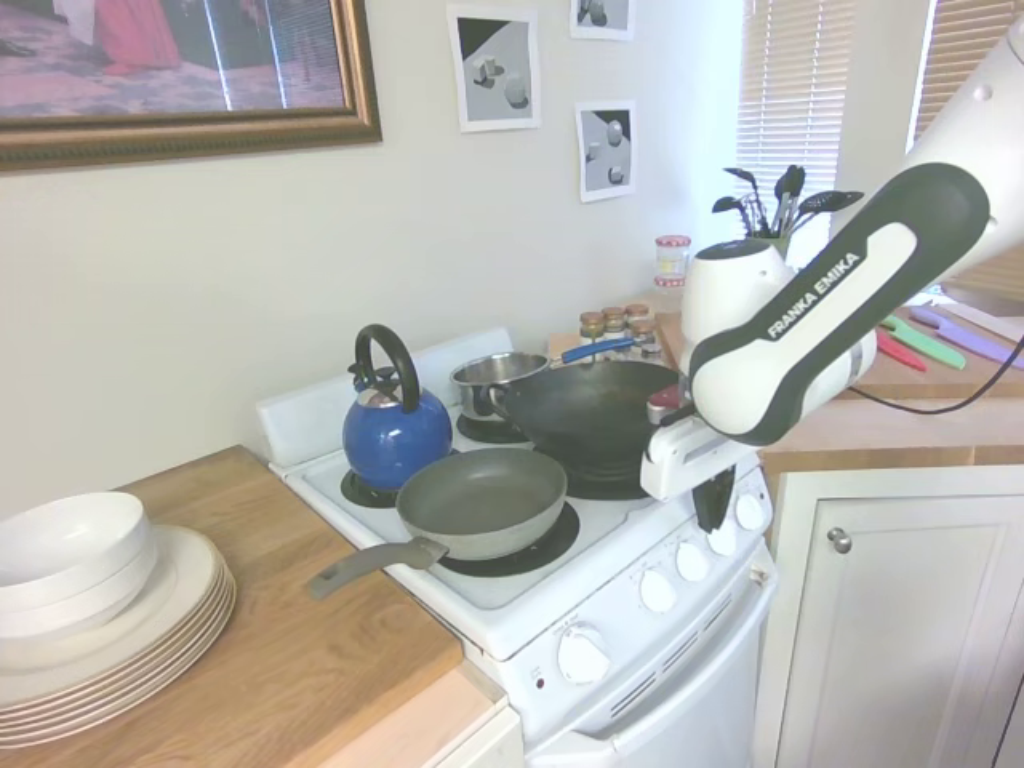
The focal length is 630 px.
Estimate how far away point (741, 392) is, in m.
0.492
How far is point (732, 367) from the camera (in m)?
0.494
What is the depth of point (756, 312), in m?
0.582
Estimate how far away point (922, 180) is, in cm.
37.7
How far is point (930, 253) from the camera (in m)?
0.382
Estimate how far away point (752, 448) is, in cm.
71.7
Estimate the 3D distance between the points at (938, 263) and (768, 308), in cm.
11.0
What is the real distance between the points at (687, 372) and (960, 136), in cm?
31.6
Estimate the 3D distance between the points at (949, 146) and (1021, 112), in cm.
3.5
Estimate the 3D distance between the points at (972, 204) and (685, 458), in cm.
35.6
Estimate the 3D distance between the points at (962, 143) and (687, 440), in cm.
34.9
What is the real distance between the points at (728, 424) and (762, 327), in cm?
8.7
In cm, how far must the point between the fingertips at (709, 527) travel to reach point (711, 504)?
5.2
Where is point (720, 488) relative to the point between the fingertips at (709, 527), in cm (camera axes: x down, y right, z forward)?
-5.3, 0.1, -3.8
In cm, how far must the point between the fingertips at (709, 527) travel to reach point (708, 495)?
6.9
